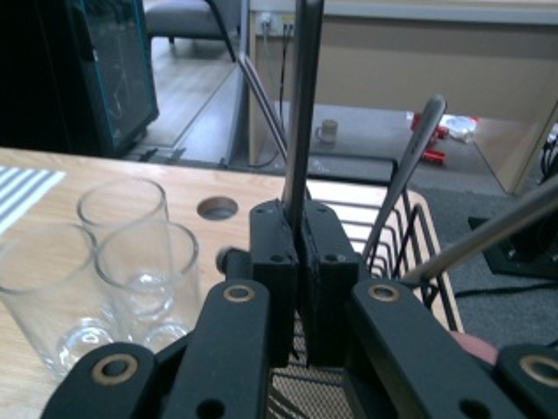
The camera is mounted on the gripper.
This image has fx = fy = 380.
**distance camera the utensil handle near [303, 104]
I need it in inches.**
approximately 3.3 inches

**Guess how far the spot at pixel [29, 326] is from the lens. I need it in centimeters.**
approximately 22.2 centimeters

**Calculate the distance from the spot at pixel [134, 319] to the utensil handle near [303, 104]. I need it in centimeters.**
approximately 19.5 centimeters

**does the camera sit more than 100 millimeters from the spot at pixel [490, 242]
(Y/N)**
Y

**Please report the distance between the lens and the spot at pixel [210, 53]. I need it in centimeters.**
approximately 338.0 centimeters

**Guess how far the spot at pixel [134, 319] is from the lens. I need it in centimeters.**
approximately 23.0 centimeters

